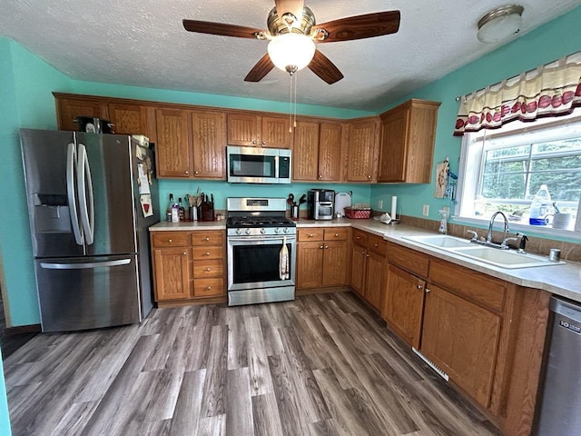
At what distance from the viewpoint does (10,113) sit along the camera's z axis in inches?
79.8

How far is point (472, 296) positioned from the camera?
1.48 meters

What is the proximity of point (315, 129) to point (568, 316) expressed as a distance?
280 centimetres

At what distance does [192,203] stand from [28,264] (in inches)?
61.0

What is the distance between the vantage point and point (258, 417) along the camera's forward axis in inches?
56.7

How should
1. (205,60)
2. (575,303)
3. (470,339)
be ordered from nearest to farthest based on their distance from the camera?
(575,303) < (470,339) < (205,60)

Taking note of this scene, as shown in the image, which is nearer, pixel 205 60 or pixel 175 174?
pixel 205 60

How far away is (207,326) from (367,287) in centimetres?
175

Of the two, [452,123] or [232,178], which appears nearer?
[452,123]

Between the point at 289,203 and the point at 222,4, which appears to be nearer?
the point at 222,4

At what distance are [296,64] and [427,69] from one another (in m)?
1.73

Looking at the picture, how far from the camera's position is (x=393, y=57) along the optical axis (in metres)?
2.09

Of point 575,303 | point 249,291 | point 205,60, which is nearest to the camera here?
point 575,303

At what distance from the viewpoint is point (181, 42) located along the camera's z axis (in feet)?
6.31

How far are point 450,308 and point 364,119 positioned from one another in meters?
2.42

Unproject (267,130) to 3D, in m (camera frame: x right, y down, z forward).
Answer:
(-0.29, -1.11, 3.02)

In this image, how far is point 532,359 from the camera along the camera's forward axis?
1.22 meters

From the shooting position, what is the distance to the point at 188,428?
1.37 m

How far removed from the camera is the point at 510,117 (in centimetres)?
181

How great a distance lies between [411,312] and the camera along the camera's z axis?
1975mm

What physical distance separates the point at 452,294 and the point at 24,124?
372 cm

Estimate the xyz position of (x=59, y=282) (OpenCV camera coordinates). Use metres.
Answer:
(-2.08, 0.58, 2.15)

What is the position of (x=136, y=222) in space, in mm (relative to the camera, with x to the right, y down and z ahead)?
(-1472, 48, 2285)
